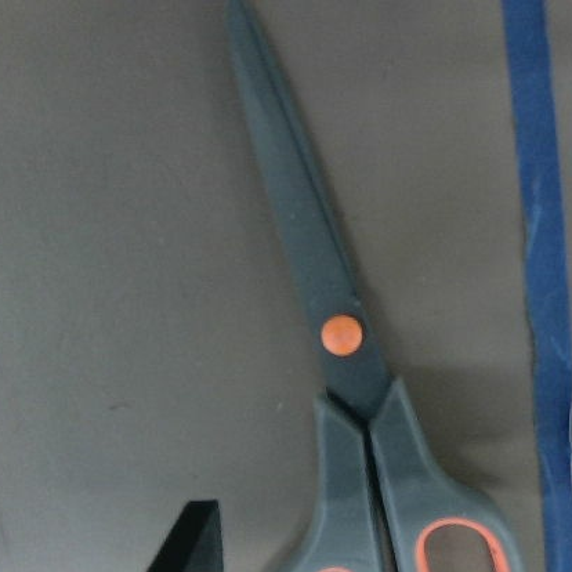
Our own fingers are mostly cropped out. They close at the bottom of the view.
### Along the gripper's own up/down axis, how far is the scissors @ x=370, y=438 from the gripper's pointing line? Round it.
up 3 centimeters

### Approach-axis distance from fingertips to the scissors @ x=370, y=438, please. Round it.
2 centimeters

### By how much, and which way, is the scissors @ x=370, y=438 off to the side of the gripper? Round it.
left 1 centimeter

